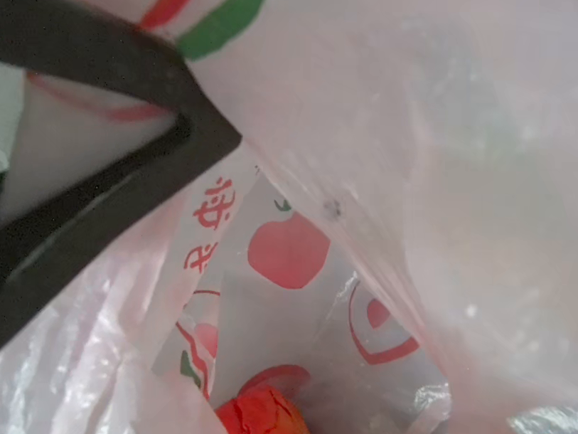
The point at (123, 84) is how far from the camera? 8.1 cm
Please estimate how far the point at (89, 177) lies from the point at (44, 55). 2.5 cm
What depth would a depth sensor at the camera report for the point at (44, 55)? 6.8 cm
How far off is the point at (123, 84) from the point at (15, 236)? 2.9 cm
